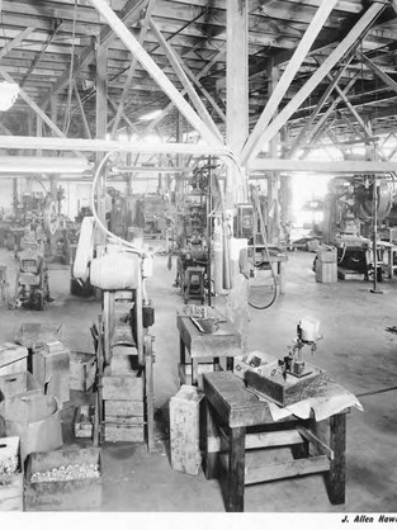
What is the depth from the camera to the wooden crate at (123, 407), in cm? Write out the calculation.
Opposite edges: (103, 408), (143, 408)
Real size across the view ≈ 36.4 cm
Size in pixels = 143 − 103 = 40 px
Focal length ≈ 450 px
Distance = focal length × real size ÷ size in pixels = 450 × 36.4 ÷ 40 = 409.5 cm
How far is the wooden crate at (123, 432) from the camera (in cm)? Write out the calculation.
Opposite edges: (102, 432), (144, 432)
Real size across the view ≈ 38.6 cm
Size in pixels = 144 − 102 = 42 px
Distance = focal length × real size ÷ size in pixels = 450 × 38.6 ÷ 42 = 413.6 cm
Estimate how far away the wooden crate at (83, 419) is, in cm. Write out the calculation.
Opposite edges: (84, 405), (83, 439)
Real size across the view ≈ 32.4 cm
Size in pixels = √((84 − 83)² + (439 − 405)²) = 34 px
Distance = focal length × real size ÷ size in pixels = 450 × 32.4 ÷ 34 = 428.8 cm
